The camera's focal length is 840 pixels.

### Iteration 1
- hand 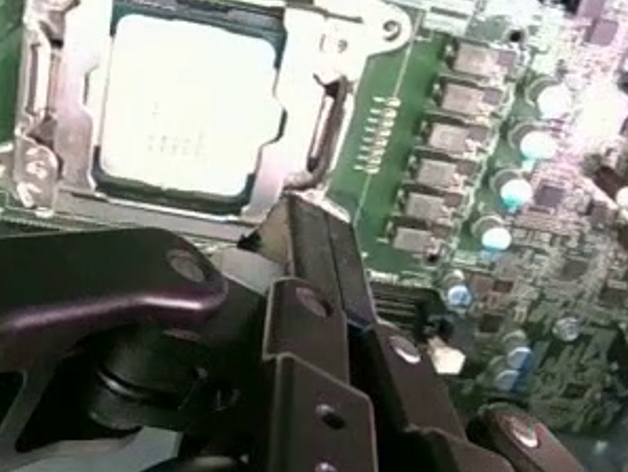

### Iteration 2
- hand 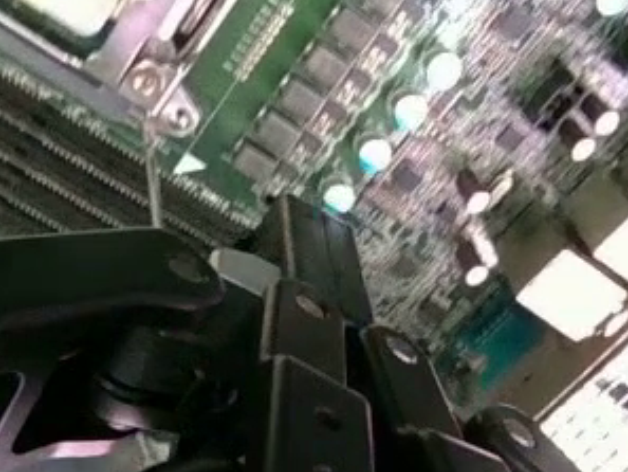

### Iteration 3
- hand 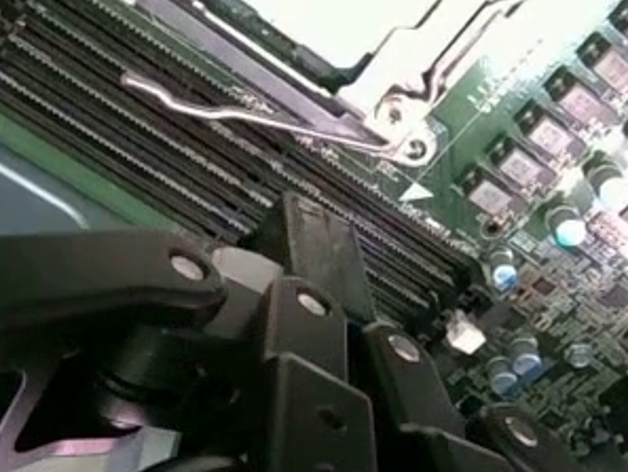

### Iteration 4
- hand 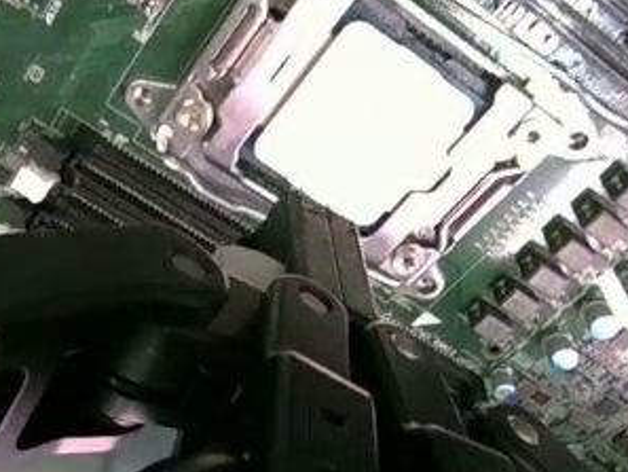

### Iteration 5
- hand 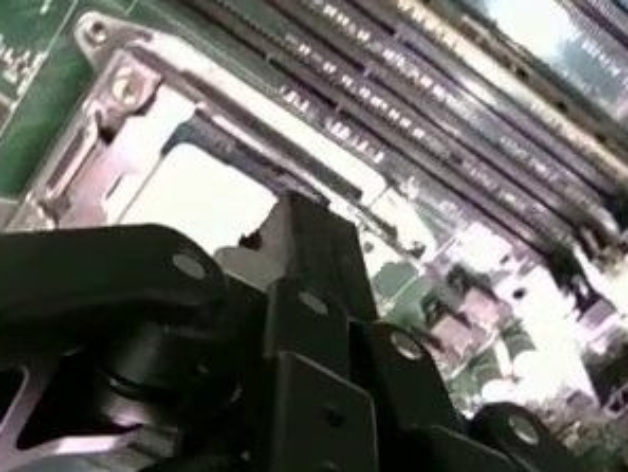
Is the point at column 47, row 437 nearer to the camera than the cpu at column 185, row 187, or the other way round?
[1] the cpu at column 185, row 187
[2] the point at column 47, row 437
[2]
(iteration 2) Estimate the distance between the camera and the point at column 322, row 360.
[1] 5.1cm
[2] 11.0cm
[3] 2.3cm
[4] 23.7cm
[2]
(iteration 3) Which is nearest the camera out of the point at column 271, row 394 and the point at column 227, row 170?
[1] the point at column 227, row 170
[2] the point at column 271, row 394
[2]
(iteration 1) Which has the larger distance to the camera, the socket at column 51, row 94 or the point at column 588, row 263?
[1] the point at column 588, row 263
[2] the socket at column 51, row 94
[1]
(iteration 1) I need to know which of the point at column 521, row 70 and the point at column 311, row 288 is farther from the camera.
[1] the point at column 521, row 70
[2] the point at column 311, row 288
[1]
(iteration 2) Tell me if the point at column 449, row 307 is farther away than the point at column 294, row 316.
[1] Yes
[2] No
[1]
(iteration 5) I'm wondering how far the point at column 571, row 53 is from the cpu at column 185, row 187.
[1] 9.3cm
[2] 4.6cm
[1]
